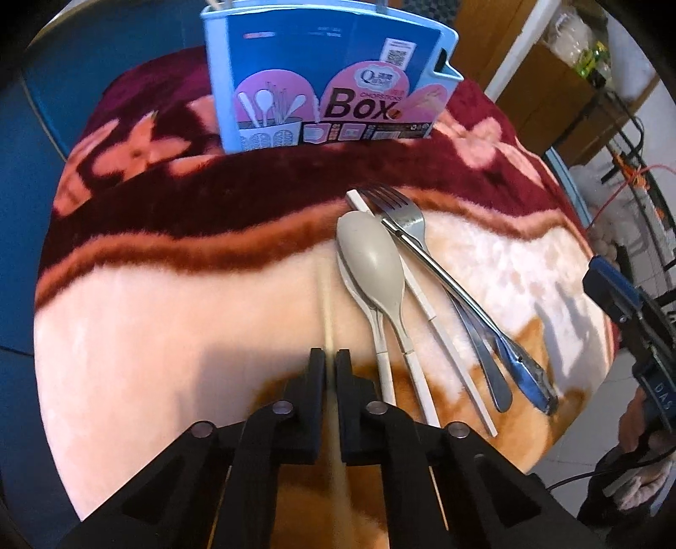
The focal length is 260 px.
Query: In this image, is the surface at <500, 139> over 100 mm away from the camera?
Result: Yes
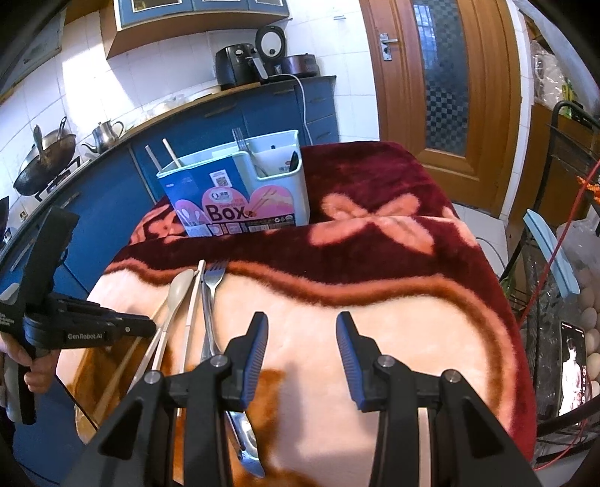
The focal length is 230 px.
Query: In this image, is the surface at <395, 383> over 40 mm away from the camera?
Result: Yes
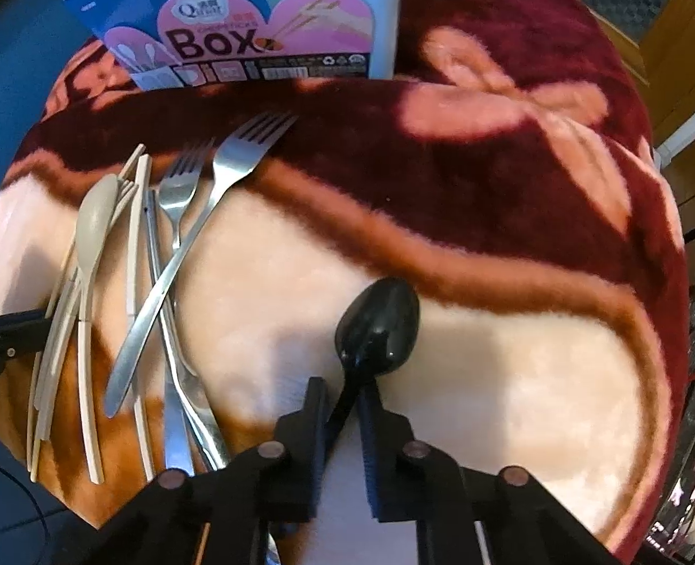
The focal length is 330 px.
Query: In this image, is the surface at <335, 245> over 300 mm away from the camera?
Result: No
